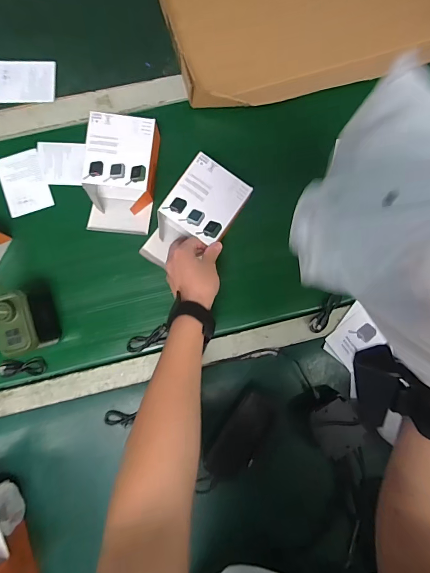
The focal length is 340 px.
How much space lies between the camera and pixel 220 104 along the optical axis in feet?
1.783

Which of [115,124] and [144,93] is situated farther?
[144,93]

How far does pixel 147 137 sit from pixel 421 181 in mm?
425

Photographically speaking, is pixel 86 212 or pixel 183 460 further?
pixel 86 212

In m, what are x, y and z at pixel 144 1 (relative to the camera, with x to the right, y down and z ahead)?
(-0.117, -0.471, 0.561)

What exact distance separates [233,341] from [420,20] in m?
0.662

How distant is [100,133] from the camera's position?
504 millimetres

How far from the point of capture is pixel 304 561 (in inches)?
21.77

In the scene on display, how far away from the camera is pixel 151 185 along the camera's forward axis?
527mm

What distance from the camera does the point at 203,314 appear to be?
423 mm

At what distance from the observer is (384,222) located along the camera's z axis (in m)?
0.184

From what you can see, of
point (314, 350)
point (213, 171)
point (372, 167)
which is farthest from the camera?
point (314, 350)

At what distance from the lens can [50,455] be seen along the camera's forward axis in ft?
1.798

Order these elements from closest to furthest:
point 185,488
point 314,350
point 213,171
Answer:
point 185,488 → point 213,171 → point 314,350

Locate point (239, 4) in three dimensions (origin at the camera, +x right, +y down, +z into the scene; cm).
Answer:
(4.4, -50.1, 60.2)

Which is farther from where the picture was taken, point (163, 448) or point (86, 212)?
point (86, 212)

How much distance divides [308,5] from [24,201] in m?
0.624

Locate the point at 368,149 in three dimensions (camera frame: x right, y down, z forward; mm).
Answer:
(83, -74, 183)

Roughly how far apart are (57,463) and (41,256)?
0.337 metres

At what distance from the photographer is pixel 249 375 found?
1.795 feet

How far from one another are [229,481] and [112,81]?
68.5cm

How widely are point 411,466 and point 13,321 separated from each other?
47.6cm

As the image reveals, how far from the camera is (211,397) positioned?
21.45 inches
